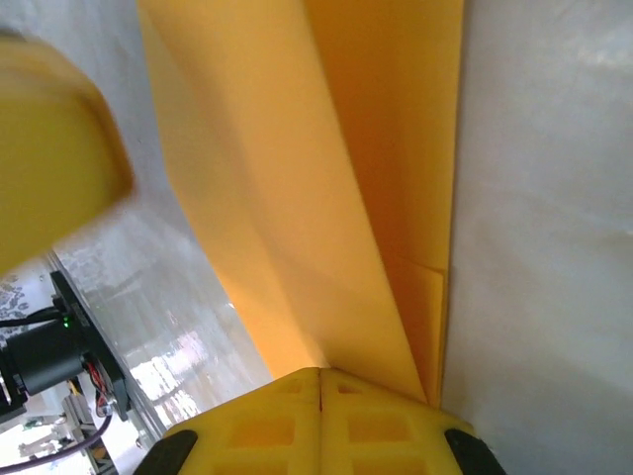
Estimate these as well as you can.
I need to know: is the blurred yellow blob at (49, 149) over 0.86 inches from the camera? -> yes
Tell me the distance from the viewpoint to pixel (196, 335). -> 6.2 inches
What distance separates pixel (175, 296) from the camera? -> 6.3 inches
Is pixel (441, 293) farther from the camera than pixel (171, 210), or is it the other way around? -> pixel (171, 210)
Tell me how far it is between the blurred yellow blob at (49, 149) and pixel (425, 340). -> 2.4 inches
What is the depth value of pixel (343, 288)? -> 3.0 inches
